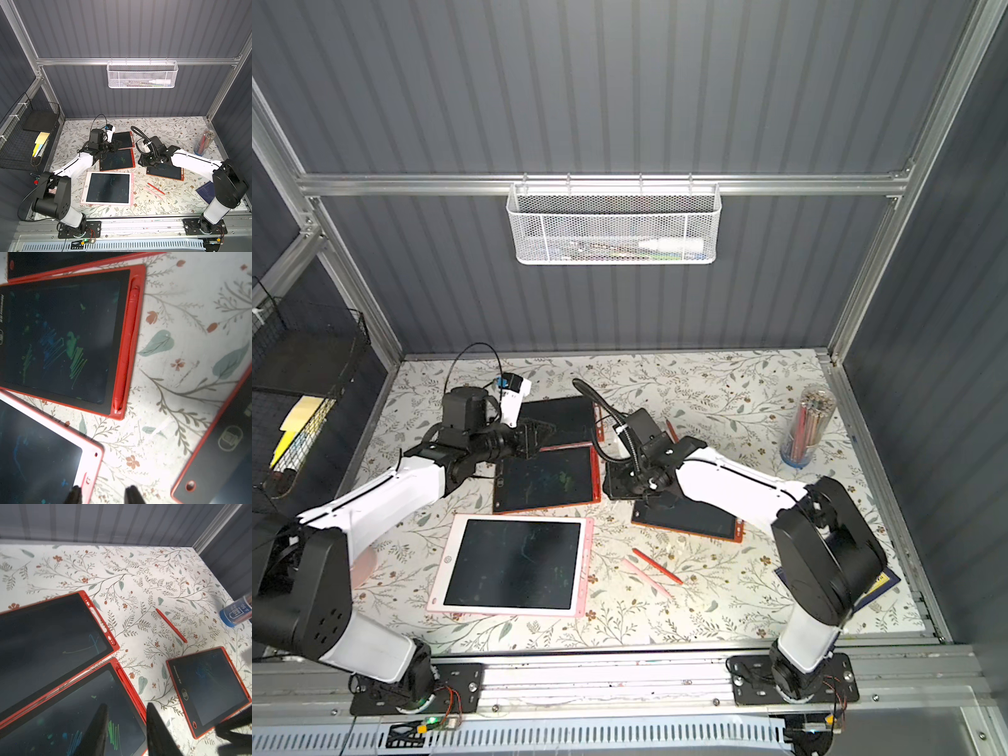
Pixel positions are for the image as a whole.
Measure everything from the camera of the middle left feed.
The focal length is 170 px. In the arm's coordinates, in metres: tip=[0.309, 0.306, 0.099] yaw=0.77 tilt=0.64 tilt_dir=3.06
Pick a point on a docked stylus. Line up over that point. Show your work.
Docked stylus: pixel (126, 349)
Where the gripper would land: (144, 452)
Gap right in the picture: about -0.016 m
Gap up in the picture: about 0.097 m
Picture right, in the arm's axes = (cos(yaw), sin(yaw)) = (cos(0.77), sin(0.77)) = (0.718, 0.696)
Picture up, in the arm's axes = (-sin(yaw), cos(yaw)) = (-0.696, 0.718)
Move = gap right * picture right + gap up * picture up = -0.016 * (0.718, 0.696) + 0.097 * (-0.696, 0.718) = (-0.079, 0.059) m
Goal = tip + move = (0.309, 0.306) + (-0.079, 0.059) = (0.230, 0.365) m
Distance to move = sqrt((-0.079)^2 + 0.059^2) = 0.099 m
Lined up before moving (within 0.02 m)? 0.099 >= 0.02, so no
